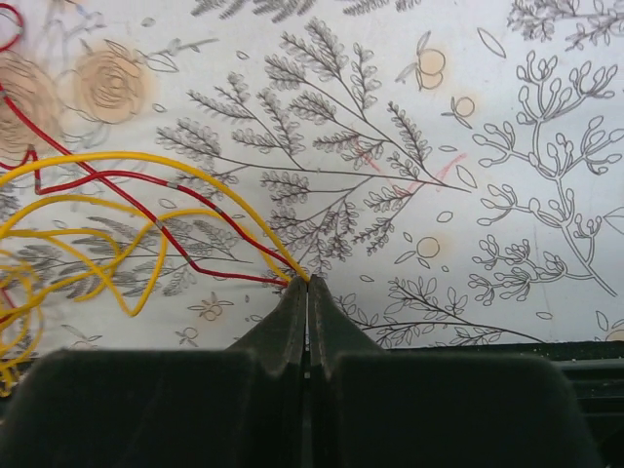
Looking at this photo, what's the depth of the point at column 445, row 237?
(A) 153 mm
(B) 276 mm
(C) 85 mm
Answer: A
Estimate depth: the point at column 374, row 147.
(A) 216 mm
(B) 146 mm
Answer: B
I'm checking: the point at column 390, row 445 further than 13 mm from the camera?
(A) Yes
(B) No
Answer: A
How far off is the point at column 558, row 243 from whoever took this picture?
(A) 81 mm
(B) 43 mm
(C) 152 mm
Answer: C
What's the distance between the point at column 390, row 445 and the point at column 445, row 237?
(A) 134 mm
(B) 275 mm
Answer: A
